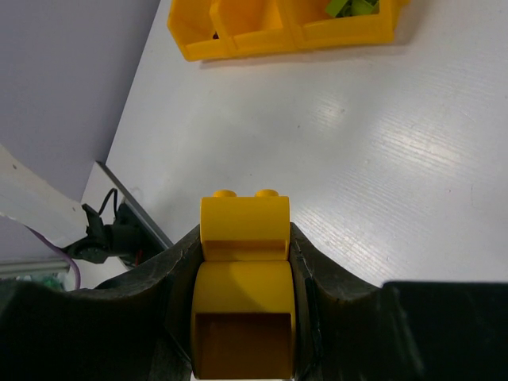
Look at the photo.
For alignment with the tray near x=239, y=36, is a rightward move of the end effector required? True or false?
=> false
Please find the distance between the yellow lego near x=242, y=239 and the gripper's fingertips.
=> about 39 millimetres
How far ahead along the tool axis is the tray near x=239, y=36 from the TCP?
=> about 366 millimetres
